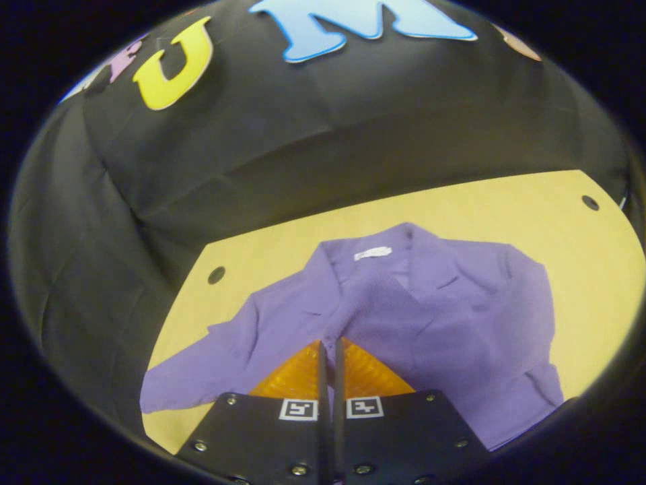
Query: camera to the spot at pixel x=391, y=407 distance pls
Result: 6 centimetres
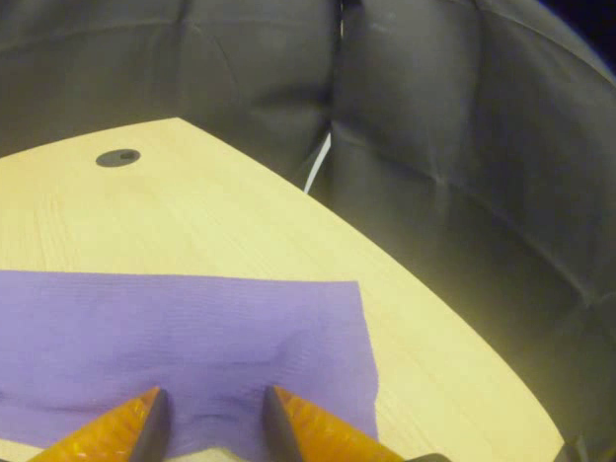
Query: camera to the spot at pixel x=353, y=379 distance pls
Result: 15 centimetres
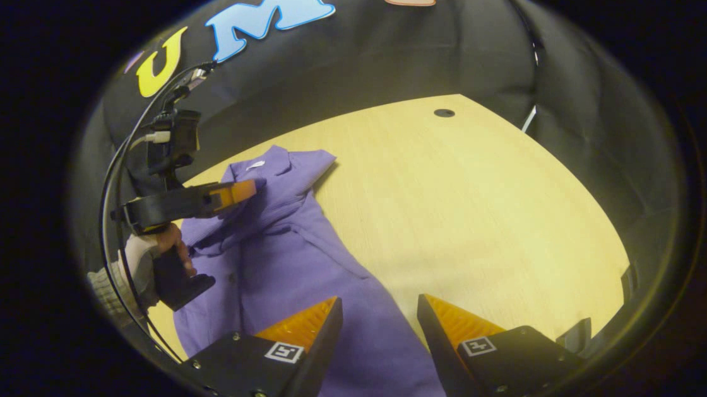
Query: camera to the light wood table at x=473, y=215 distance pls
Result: 24 centimetres
